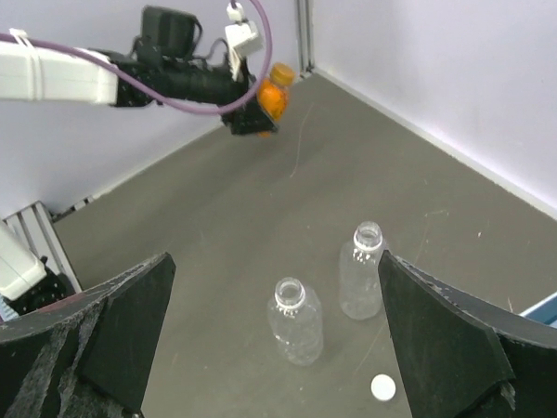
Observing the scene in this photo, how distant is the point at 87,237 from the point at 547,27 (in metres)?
0.833

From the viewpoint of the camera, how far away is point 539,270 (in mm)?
563

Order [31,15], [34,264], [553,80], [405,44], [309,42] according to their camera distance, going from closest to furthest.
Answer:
1. [34,264]
2. [553,80]
3. [31,15]
4. [405,44]
5. [309,42]

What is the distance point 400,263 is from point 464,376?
50 millimetres

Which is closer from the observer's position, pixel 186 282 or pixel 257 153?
pixel 186 282

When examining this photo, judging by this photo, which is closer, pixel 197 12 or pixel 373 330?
pixel 373 330

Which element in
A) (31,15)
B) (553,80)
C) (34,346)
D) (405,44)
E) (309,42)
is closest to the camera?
(34,346)

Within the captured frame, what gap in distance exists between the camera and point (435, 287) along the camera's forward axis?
10.4cm

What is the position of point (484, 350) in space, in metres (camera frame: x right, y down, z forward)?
(0.042, 0.029, 0.073)

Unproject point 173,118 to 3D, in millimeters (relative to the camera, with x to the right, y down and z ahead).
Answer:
(-246, -211, 852)

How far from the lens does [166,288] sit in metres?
0.141

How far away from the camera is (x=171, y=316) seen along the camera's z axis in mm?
585

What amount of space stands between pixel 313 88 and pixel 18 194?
0.691 metres

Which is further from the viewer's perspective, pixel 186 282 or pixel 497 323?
pixel 186 282

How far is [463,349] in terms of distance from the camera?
8.1 centimetres

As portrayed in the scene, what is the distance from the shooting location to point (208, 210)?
2.316 feet

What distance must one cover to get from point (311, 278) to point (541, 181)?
0.448m

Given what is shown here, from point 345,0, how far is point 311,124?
0.269 meters

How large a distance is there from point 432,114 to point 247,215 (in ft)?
1.444

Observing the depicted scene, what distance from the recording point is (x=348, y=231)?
2.110 feet

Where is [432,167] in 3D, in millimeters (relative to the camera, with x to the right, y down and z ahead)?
(303, -81, 712)

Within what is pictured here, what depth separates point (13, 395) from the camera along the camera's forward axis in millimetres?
61

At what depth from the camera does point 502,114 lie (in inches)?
24.70
